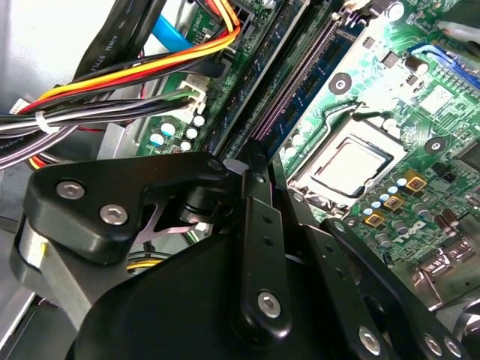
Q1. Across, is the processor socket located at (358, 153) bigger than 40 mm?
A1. Yes.

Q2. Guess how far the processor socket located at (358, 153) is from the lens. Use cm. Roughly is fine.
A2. The processor socket located at (358, 153) sits about 18 cm away.

